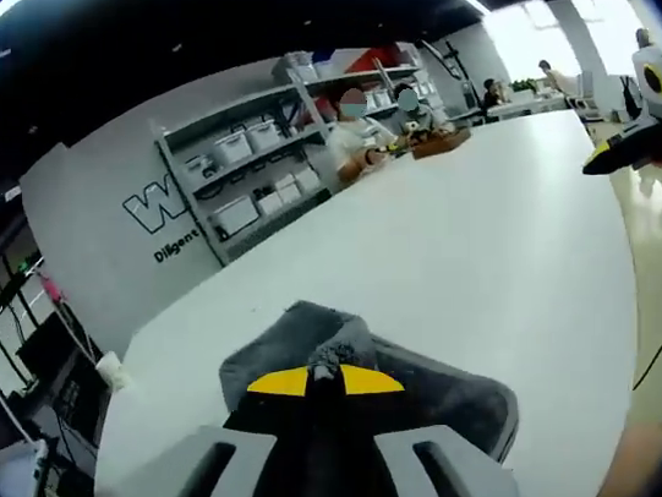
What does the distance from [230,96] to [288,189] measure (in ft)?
4.636

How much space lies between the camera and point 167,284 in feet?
7.311

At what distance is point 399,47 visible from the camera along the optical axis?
3.896 m

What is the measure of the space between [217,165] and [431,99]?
4.207 metres

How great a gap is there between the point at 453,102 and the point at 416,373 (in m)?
6.360

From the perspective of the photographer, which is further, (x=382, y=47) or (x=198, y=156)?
(x=382, y=47)

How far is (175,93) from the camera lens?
7.090 feet

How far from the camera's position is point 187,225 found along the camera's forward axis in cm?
236.6

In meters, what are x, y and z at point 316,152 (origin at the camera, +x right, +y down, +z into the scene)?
(-0.181, -1.231, 3.167)

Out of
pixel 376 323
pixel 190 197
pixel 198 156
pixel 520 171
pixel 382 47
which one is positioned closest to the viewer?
pixel 376 323

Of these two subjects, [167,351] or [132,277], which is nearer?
[167,351]

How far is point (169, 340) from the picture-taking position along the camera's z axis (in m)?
0.581

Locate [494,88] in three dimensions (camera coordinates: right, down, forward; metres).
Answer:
(2.927, -2.826, 3.253)

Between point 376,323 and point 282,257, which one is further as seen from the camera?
point 282,257

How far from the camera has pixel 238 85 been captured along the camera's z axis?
101.78 inches

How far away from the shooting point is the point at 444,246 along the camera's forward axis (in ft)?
1.332

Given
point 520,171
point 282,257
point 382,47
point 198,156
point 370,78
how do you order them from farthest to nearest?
point 382,47, point 370,78, point 198,156, point 282,257, point 520,171

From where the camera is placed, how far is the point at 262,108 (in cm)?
265.7

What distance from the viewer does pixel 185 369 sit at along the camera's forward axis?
1.359 ft

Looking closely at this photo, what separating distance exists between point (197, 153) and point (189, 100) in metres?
0.698

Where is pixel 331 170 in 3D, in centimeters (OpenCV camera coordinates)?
(0.2, -53.8, 174.4)

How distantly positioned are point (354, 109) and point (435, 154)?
28.05 inches

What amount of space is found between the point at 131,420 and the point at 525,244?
0.745 m
